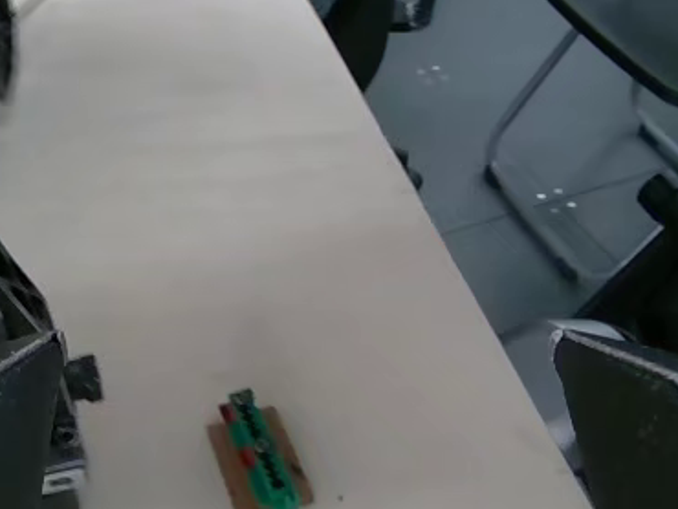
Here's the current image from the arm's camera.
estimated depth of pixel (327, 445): 0.259 meters.
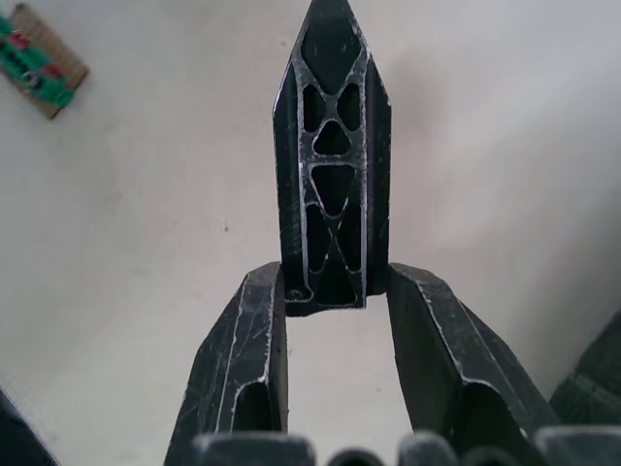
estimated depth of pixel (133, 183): 0.146 meters.
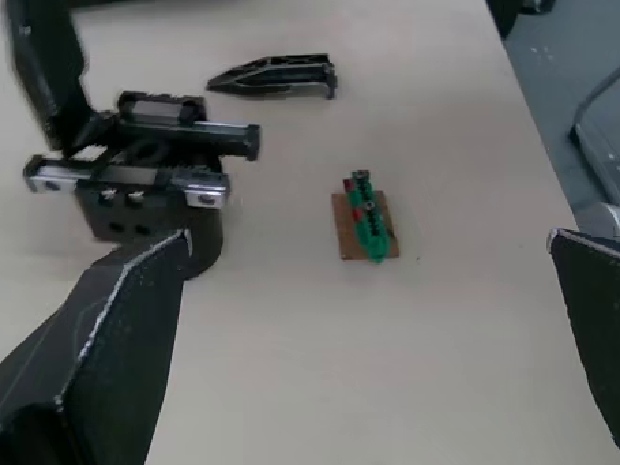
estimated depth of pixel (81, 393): 0.062 meters.
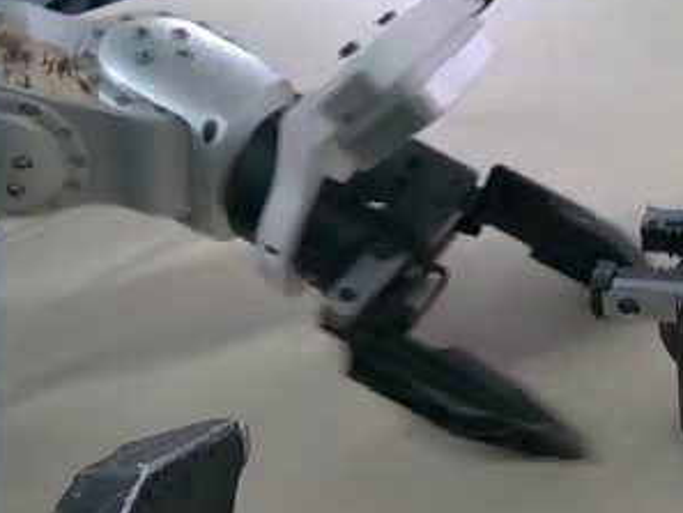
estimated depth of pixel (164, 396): 0.329 meters.
